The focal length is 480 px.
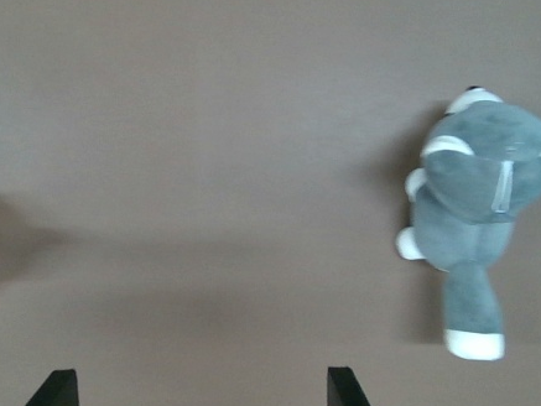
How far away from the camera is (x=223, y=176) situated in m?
0.603

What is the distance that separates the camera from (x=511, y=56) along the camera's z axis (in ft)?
1.898

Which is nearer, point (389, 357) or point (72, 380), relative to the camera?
point (72, 380)

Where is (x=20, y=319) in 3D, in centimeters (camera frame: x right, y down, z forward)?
(-34.2, 16.0, 62.8)

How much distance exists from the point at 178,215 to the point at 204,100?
14.9cm

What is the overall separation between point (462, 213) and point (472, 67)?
20.3cm

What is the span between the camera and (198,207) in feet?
1.991

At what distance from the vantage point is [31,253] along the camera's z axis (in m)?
0.620

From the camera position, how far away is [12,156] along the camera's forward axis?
61.2 centimetres

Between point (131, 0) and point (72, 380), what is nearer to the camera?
point (72, 380)

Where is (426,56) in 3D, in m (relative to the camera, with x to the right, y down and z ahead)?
(0.184, -0.174, 0.582)

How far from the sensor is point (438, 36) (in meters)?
0.580

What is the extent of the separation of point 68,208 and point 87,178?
4.8cm

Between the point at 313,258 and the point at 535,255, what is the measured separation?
263 millimetres

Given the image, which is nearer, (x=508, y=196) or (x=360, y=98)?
(x=508, y=196)

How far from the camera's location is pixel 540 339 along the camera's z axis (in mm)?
601

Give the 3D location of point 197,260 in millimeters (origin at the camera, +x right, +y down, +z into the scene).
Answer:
(-95, 74, 612)

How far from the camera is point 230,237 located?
608 mm

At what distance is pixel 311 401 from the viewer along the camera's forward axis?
61.9 centimetres

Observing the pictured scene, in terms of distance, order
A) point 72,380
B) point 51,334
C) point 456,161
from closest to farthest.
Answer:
point 72,380
point 456,161
point 51,334

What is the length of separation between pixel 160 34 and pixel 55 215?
0.274m

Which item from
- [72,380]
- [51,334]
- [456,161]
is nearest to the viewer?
[72,380]

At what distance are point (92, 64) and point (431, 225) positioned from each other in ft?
1.491
